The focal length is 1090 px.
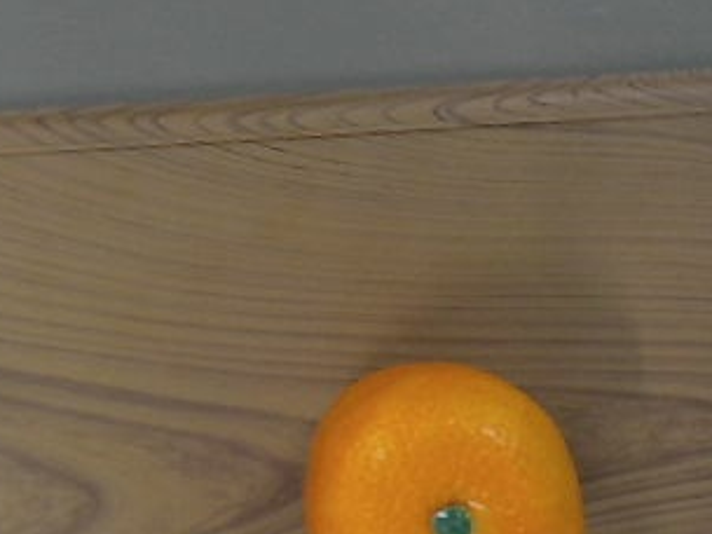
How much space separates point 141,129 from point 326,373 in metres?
0.089

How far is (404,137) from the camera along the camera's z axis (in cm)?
32.0

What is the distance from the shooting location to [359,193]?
31.8 centimetres

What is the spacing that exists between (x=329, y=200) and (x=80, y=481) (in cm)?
10.9

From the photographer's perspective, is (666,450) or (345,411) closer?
(345,411)

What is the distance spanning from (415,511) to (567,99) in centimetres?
13.1

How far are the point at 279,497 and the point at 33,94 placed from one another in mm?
141

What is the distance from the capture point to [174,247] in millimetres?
313

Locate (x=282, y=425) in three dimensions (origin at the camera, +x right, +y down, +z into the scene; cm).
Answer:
(-2.1, 4.6, 31.3)

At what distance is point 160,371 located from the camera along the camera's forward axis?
310 millimetres

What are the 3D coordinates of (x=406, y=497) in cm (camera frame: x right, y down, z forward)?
(1.2, 5.6, 26.5)

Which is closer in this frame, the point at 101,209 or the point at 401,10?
the point at 101,209

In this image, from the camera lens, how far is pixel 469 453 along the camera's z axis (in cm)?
26.7

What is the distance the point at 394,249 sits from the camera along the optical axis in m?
0.318

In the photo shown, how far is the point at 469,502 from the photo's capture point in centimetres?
26.5

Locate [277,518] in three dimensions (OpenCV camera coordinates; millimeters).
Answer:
(-22, 73, 311)

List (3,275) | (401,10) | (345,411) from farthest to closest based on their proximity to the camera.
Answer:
(401,10), (3,275), (345,411)

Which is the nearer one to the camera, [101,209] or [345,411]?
[345,411]

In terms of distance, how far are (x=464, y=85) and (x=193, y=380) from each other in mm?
117

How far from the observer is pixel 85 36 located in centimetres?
32.4

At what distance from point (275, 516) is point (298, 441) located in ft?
0.074

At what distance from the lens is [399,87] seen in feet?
1.073

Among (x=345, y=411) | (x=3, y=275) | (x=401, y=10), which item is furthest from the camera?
(x=401, y=10)
